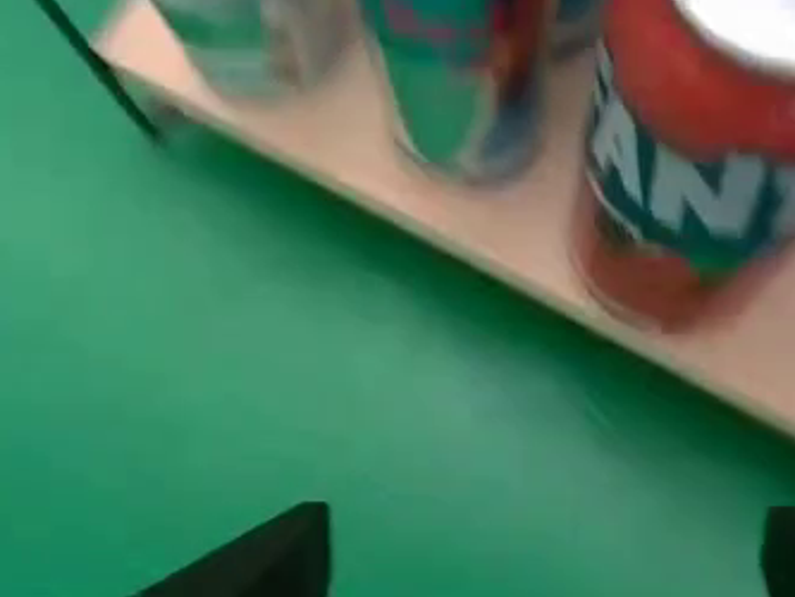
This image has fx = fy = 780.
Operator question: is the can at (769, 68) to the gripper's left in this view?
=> no
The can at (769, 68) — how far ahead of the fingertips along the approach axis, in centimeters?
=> Looks like 4.5 centimeters.
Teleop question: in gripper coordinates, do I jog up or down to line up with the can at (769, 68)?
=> It's up.
